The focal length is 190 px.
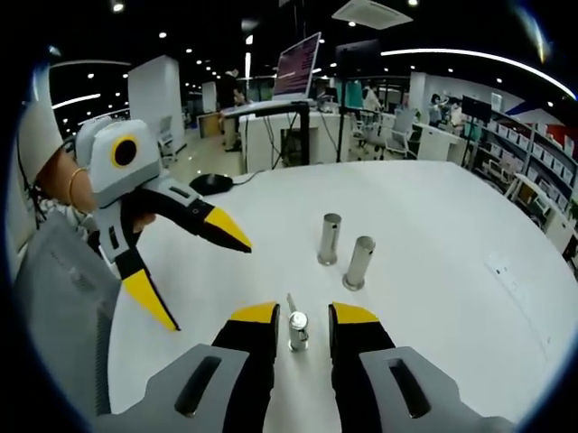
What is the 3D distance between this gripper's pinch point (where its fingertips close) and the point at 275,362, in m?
0.07

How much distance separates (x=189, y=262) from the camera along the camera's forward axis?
23.0 centimetres

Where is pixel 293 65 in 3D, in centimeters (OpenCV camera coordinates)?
(-1.6, -55.2, 51.5)

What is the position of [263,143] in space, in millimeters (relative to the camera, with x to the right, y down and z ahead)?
(-355, -773, 1798)

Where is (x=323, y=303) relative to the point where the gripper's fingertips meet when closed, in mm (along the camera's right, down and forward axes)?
(23, 26, 63)

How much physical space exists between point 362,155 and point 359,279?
9.646 feet

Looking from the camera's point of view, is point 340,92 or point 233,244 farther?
point 340,92

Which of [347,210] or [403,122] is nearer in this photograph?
[347,210]

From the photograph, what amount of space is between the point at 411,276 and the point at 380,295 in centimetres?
5.6

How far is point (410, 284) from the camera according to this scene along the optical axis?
0.20 m

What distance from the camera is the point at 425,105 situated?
408.2cm

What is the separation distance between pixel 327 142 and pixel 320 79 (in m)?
3.59

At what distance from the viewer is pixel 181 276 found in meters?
0.21

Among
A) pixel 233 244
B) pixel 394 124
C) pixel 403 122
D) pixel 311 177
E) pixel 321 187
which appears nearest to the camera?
pixel 233 244

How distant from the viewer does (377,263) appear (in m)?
0.23

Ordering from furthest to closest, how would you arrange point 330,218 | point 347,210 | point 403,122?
point 403,122 → point 347,210 → point 330,218

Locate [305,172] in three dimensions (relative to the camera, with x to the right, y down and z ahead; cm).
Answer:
(1.8, -11.9, 46.7)

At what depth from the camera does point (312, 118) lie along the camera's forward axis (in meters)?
1.80

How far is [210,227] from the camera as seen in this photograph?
14.5 centimetres

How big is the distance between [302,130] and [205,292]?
71.0cm

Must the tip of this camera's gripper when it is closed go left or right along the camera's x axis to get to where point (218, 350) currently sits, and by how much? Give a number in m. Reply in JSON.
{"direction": "left", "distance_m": 0.036}

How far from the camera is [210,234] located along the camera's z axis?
146 mm

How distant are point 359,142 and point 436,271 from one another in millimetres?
3019

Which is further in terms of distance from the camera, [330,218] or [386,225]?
[386,225]

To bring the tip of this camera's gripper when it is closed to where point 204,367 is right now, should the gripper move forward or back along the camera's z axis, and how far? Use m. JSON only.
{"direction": "back", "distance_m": 0.077}

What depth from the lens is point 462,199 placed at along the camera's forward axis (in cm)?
38.5

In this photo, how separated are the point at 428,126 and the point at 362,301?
373.6 cm
